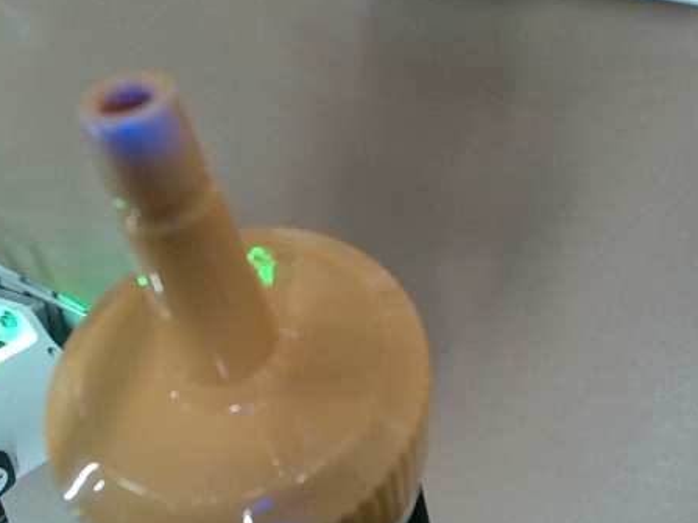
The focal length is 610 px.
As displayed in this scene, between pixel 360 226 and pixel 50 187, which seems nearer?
pixel 360 226

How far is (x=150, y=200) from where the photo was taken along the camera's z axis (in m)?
0.069

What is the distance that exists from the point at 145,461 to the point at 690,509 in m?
0.340

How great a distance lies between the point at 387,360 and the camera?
3.43 inches

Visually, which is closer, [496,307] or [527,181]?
[527,181]

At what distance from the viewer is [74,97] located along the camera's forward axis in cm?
40.5

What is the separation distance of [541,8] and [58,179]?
1.184 ft

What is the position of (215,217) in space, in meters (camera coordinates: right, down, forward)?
(-0.017, -0.005, 0.076)

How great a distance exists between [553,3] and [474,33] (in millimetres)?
35

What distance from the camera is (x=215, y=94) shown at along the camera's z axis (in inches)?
13.74

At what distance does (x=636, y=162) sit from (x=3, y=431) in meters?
0.513

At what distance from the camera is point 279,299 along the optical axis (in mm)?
95

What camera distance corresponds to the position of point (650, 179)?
0.848ft

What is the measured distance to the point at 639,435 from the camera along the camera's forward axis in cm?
31.4

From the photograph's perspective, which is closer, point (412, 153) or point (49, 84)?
point (412, 153)

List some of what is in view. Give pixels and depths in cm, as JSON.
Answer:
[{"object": "sauce", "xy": [237, 416], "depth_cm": 8.3}]

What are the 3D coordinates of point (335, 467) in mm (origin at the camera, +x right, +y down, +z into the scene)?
(-2, 27, 78)

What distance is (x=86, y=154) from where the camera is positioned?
0.425m
